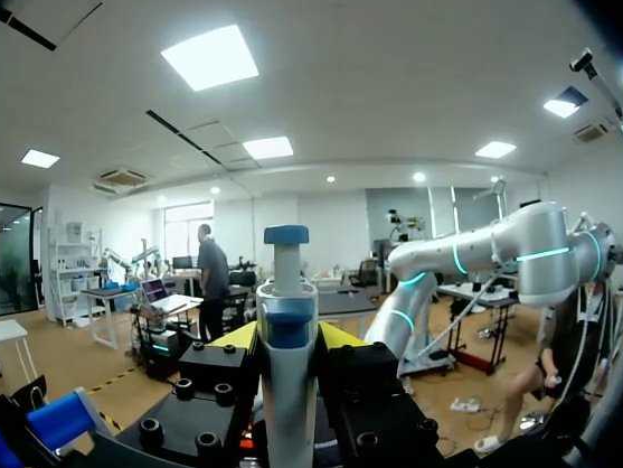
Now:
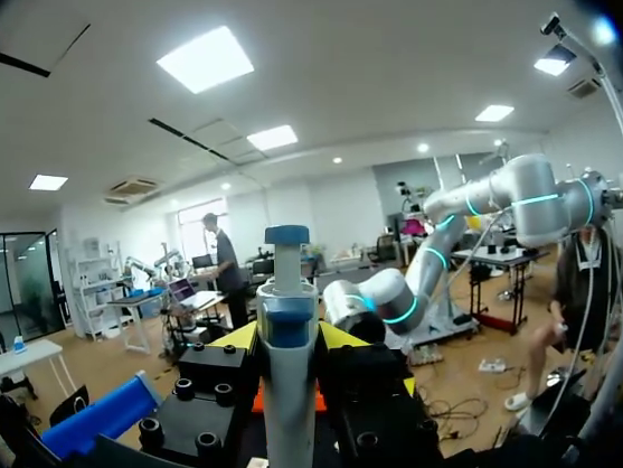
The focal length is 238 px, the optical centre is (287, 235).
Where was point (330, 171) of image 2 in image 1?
[322, 189]
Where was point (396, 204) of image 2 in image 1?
[384, 230]
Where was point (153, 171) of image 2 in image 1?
[145, 164]
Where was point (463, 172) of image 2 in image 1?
[455, 206]
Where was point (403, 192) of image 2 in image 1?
[393, 219]
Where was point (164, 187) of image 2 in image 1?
[154, 182]
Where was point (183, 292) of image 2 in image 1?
[156, 294]
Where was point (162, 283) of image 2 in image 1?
[137, 281]
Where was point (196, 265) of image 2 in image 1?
[175, 266]
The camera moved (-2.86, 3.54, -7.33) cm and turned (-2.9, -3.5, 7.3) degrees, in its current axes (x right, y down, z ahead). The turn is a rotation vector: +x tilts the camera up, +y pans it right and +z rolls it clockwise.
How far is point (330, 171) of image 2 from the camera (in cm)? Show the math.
Match in image 1: (322, 189)
Lens distortion: small
With the camera's turn undone = (322, 189) rotated by (2.9, 3.5, -7.3) degrees = (330, 171)
Shift in x = 330 - 330 = 0 px, too small to triangulate
Depth ≈ 503.2 cm
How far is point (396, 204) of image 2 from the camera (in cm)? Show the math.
Match in image 1: (384, 230)
Lens distortion: too large to triangulate
Depth ≈ 500.1 cm
